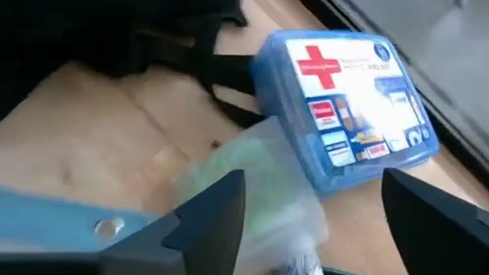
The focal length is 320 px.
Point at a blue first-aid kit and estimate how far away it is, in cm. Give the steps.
Pixel: (351, 107)
Edge pixels: (306, 31), (376, 179)
Size in the image = √((376 - 306)² + (179 - 31)²) = 164 px
True size ≈ 13.1 cm
Distance = focal length × true size / size in the image = 320 × 13.1 / 164 = 25.6 cm
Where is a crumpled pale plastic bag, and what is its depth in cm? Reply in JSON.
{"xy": [256, 187], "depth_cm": 23.0}
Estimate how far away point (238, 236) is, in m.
0.094
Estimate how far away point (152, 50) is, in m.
0.237
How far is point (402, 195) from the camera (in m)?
0.090
